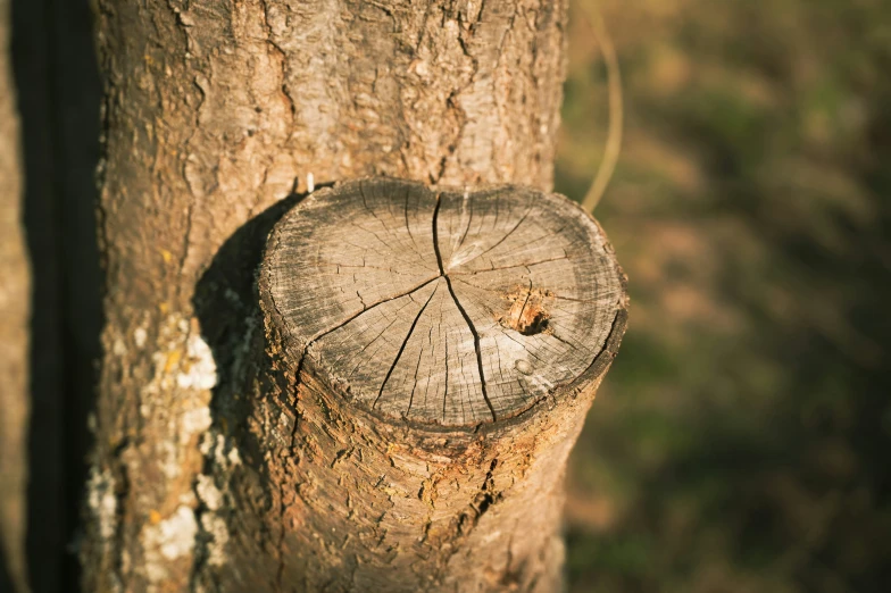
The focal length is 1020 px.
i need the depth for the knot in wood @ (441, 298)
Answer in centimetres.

29

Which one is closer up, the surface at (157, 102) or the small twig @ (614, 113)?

surface at (157, 102)

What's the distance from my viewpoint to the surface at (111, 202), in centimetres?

35

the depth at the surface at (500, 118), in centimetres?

34

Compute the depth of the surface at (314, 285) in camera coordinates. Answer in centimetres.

29

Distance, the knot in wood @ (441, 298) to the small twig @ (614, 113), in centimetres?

18

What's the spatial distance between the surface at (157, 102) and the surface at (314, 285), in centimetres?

9

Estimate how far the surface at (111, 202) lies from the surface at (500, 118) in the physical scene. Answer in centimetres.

14

